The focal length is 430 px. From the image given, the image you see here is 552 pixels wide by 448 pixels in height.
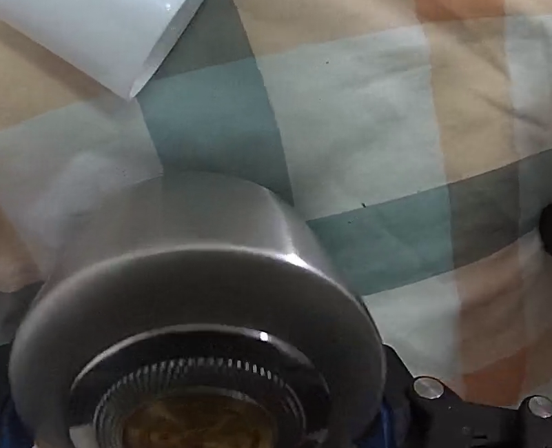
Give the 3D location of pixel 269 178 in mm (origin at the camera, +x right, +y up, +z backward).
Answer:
(-2, 11, -105)

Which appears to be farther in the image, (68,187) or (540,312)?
(540,312)

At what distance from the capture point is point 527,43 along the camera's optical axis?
4.32 inches

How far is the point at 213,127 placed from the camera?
9.9 cm

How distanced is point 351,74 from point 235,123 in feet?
0.106

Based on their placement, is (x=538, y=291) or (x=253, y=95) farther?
(x=538, y=291)

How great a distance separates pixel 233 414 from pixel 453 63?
103mm

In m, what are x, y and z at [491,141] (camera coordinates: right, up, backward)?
(0.067, 0.023, -0.116)

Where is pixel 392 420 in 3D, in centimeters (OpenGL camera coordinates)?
(2.5, -3.9, -7.6)

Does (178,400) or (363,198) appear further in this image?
(363,198)

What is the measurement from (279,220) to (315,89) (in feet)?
0.131

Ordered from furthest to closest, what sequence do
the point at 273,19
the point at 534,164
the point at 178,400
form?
the point at 534,164, the point at 273,19, the point at 178,400

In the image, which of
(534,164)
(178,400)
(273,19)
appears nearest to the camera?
(178,400)

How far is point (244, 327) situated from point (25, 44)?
3.29 inches

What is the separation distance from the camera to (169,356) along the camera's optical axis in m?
0.060

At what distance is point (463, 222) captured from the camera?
0.398ft

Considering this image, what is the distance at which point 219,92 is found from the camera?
0.097m

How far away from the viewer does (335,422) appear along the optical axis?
7.5 centimetres

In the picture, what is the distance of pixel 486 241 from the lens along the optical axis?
12.6 cm

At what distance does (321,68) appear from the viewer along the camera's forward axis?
3.92 inches

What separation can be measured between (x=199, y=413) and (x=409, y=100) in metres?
0.090

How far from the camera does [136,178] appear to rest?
9.8 cm

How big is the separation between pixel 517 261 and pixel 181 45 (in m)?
0.127
